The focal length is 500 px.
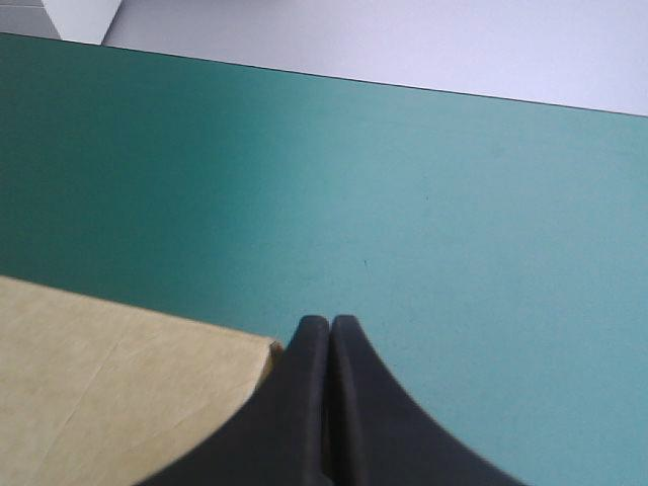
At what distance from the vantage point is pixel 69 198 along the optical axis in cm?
46.0

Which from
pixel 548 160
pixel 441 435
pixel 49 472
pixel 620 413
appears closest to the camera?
pixel 441 435

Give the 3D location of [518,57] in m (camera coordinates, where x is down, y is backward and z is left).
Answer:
(-0.185, -0.575, -0.223)

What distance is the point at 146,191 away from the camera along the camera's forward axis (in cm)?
46.5

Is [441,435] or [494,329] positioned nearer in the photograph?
[441,435]

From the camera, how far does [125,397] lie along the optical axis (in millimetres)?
186

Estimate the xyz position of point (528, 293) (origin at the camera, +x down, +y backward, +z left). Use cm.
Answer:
(6.0, -41.0, -16.7)

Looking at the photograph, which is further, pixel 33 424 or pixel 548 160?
pixel 548 160

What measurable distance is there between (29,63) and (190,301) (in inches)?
13.92

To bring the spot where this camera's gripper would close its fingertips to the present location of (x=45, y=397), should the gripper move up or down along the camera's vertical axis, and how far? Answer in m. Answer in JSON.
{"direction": "down", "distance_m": 0.033}

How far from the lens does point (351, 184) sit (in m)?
0.469

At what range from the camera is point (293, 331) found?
0.394 m

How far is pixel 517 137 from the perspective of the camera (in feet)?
1.634

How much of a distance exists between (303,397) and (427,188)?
400 mm

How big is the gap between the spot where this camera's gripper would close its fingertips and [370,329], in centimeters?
27.9

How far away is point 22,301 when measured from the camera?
21.2 centimetres

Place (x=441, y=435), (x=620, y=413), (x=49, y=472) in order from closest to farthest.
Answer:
(x=441, y=435) → (x=49, y=472) → (x=620, y=413)

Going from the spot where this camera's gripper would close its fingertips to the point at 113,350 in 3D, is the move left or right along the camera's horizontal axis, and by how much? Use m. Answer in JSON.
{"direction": "left", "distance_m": 0.084}

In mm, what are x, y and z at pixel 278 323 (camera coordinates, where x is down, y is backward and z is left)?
(83, -397, 35)

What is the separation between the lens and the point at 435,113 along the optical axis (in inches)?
20.27

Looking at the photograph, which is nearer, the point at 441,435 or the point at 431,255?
the point at 441,435

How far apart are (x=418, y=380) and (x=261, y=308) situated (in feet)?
0.437

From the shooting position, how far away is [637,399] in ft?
1.203

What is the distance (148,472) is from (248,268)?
259mm

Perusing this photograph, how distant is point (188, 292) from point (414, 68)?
352 mm

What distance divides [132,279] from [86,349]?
0.228m

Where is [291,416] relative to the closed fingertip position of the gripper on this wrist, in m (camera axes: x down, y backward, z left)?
(-0.002, 0.046, 0.006)
